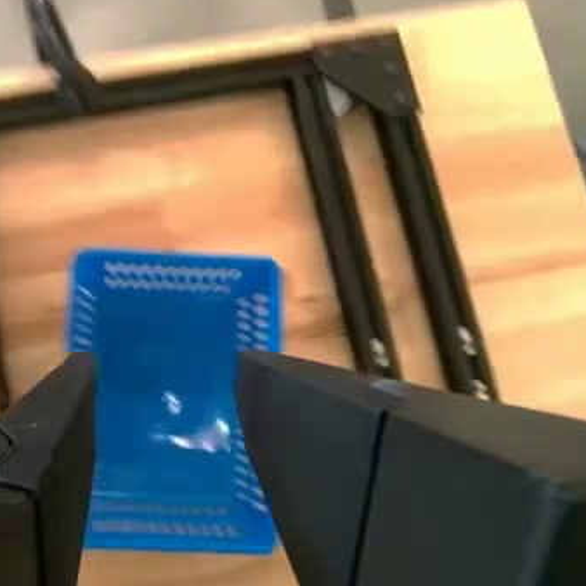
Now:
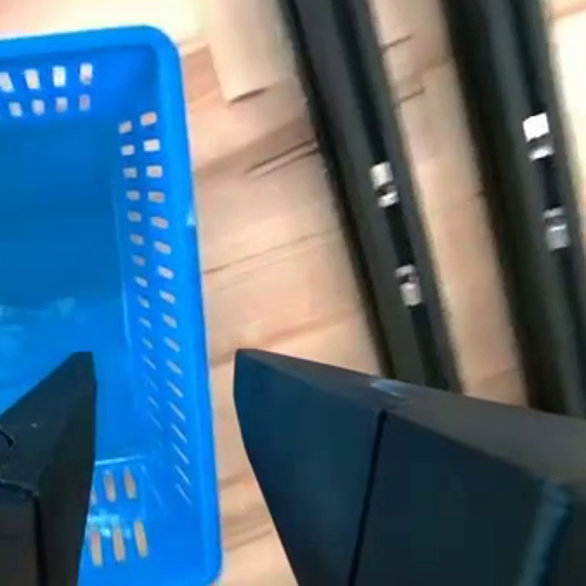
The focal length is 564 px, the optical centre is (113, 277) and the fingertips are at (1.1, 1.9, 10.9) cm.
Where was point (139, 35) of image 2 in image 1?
[262, 259]
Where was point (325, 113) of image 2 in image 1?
[348, 312]
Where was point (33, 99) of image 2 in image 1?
[208, 282]
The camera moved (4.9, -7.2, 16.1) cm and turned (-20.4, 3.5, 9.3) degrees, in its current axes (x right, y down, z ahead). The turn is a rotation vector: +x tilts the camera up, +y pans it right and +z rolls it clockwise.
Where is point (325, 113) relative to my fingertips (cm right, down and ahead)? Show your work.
Match in image 1: (348, 312)
Lens distortion: too large to triangulate
Estimated depth ≈ 19.2 cm
Right of the camera = (x - centre x) · depth / focal length = (325 - 113) · 19.2 / 564 = 7.2 cm
Down from the camera = (y - centre y) · depth / focal length = (113 - 277) · 19.2 / 564 = -5.6 cm
Offset = (right, down, depth) - fingertips = (7.2, -5.6, 19.2) - (1.1, 1.9, 10.9) = (6.1, -7.5, 8.3) cm
Would the fingertips close on that exact spot? no
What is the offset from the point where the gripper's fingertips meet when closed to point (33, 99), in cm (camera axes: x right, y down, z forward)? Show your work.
Match in image 1: (208, 282)
Lens distortion: small
Corrected for the turn = (208, 282) rotated by (20.4, -3.5, -9.3) degrees = (160, 61)
Shift in x = 160 - 33 = 127 px
Pixels from centre = 160 - 113 = 47 px
Depth = (focal length · move right - pixels from centre · move ahead) / shift = (564 · 4.9 - 47 · 16.1) / 127 = (2763.6 - 756.7) / 127 = 2006.9 / 127 = 15.8 cm
Right of the camera = (x - centre x) · depth / focal length = (33 - 113) · 15.8 / 564 = -2.2 cm
Down from the camera = (y - centre y) · depth / focal length = (99 - 277) · 15.8 / 564 = -5.0 cm
Offset = (right, down, depth) - fingertips = (-2.2, -5.0, 15.8) - (1.1, 1.9, 10.9) = (-3.3, -6.9, 4.9) cm
Would the fingertips close on that exact spot? no
